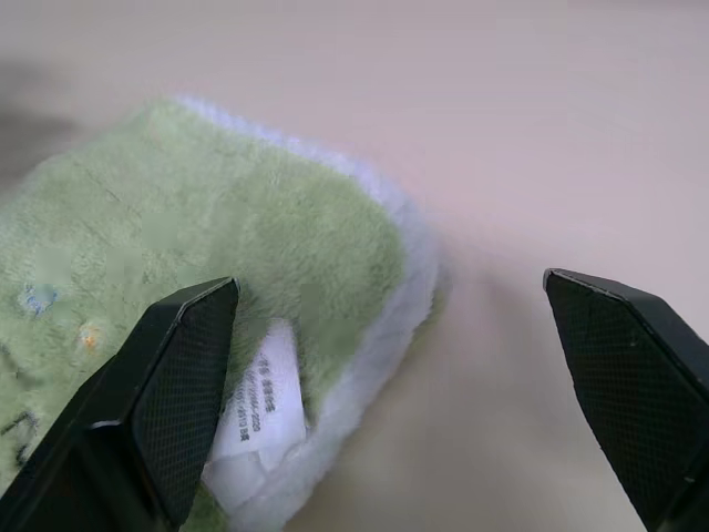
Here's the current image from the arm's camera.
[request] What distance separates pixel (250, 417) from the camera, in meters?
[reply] 0.095
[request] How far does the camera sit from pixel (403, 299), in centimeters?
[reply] 11.6
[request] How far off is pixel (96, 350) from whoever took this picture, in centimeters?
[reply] 11.6
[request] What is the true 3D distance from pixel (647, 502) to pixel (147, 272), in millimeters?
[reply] 127
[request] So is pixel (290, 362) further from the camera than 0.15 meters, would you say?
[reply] no
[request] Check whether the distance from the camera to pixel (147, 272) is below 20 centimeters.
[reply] yes
